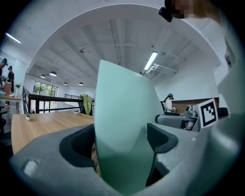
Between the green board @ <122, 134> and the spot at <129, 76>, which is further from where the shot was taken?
The spot at <129, 76>.
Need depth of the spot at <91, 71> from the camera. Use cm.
498.2 centimeters.
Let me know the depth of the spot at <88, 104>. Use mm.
1527 millimeters.
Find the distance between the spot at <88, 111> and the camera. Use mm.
1512 millimeters.
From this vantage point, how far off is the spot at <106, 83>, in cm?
10.9 centimeters.
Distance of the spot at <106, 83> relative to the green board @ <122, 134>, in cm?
9.6 centimeters.
